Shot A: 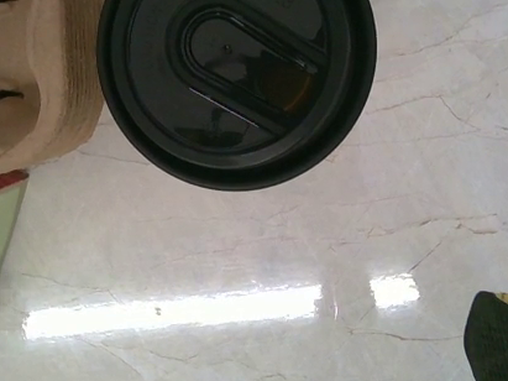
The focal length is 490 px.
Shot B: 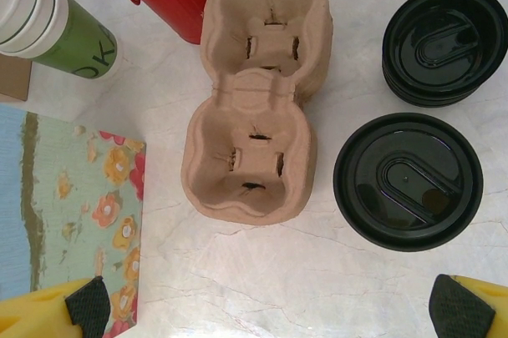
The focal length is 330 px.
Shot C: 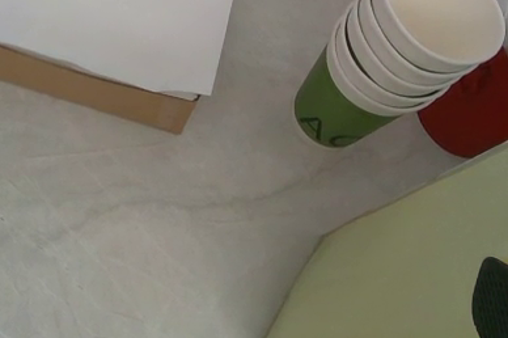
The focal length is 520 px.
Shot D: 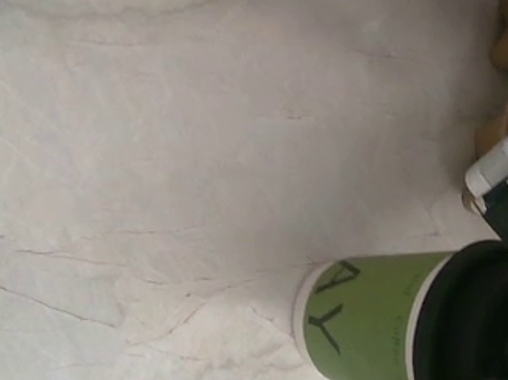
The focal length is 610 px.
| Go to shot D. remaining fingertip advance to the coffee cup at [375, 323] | 11.9 centimeters |
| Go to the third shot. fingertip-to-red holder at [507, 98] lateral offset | Right by 22.9 centimeters |
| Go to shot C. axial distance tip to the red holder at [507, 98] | 29.2 centimeters |
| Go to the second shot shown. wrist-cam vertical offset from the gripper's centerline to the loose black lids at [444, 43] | Up by 4.8 centimeters |
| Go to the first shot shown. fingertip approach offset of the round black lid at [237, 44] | 7.4 centimeters |
